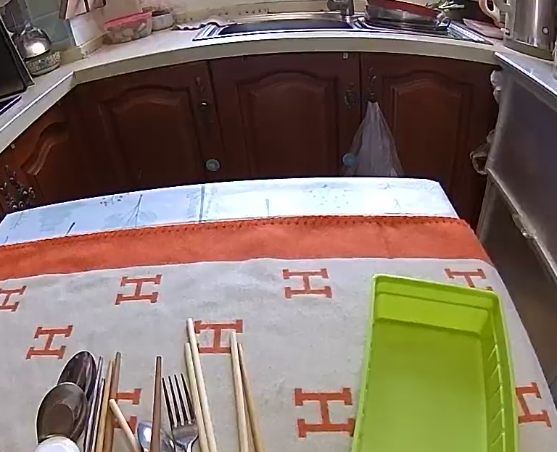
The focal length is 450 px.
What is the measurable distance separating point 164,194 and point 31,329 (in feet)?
0.906

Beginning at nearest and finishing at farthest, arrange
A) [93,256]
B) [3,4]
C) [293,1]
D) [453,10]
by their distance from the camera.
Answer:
[93,256] < [3,4] < [453,10] < [293,1]

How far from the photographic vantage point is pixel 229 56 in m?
1.039

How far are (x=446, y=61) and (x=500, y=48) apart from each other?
190 mm

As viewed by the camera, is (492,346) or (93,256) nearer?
(492,346)

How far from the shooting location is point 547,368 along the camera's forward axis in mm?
797

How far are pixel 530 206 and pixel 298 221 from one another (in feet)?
2.181

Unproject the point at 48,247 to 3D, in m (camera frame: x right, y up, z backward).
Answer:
(-0.299, -0.016, -0.530)

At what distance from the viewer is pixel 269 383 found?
343 mm

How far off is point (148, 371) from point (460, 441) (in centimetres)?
26.7

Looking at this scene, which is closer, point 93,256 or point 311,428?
point 311,428

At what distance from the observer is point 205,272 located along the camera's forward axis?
1.515 ft

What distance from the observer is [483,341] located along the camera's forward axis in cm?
36.2

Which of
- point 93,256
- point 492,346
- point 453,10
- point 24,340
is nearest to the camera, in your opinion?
point 492,346

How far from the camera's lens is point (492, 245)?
1161 millimetres

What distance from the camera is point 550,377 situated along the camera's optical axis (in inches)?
30.81

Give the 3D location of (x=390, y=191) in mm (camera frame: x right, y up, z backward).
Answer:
(152, 52, -594)

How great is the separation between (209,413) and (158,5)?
152.1 cm

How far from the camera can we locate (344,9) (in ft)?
4.392

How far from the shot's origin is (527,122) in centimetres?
90.4

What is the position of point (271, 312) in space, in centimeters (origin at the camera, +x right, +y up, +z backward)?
(-0.6, -8.1, -40.8)

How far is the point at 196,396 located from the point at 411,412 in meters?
0.174

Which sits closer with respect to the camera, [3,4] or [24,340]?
[24,340]
